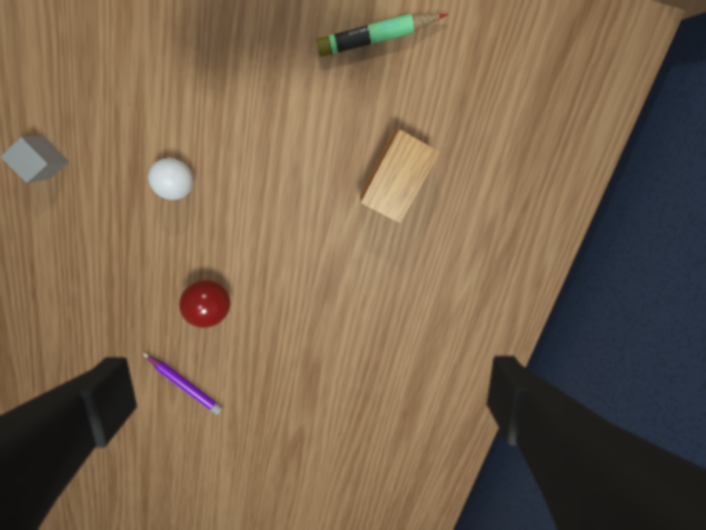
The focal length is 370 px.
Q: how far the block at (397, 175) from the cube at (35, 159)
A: 14.4 inches
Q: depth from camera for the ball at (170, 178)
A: 14.5 inches
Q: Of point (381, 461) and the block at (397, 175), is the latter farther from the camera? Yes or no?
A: No
